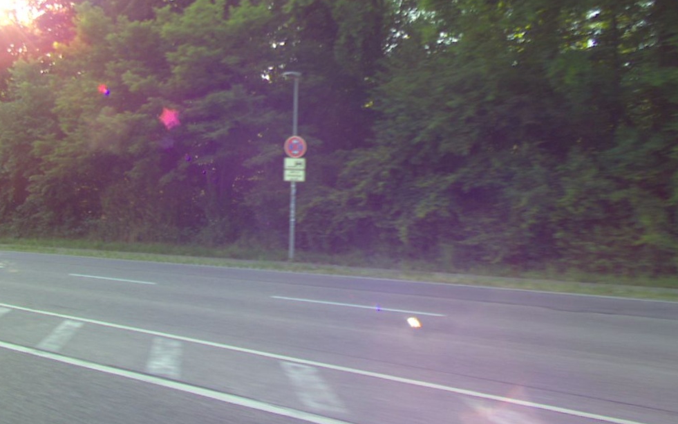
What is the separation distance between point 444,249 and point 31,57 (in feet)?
86.6

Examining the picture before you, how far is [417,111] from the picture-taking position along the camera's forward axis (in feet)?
61.6

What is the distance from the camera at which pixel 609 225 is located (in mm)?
16678

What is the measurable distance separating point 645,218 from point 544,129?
3.84 metres

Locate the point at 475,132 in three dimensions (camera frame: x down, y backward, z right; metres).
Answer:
(-1.95, -17.96, 3.35)

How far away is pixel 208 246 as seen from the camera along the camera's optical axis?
23675 millimetres

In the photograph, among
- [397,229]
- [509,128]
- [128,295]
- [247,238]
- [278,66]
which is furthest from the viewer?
[247,238]

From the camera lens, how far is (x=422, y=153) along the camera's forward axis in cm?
1882

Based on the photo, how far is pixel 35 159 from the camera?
2882 centimetres

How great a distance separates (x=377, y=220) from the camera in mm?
19397

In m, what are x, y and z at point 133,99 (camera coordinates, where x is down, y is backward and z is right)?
(-4.04, -24.57, -7.57)

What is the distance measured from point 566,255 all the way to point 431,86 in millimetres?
5967

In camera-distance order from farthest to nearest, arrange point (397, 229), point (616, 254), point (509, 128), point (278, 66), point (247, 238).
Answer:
point (247, 238), point (278, 66), point (397, 229), point (509, 128), point (616, 254)

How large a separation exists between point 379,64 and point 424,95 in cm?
444

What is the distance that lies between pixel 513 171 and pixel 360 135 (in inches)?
237

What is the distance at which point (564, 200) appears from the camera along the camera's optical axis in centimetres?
1657

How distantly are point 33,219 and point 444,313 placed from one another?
26.3m

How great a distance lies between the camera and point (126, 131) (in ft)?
69.7

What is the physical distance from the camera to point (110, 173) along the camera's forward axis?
28058 mm

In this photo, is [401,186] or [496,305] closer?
[496,305]

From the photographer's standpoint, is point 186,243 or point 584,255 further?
point 186,243

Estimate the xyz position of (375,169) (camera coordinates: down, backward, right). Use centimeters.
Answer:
(-112, -1902, 94)

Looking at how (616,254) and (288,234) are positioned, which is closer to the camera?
(616,254)
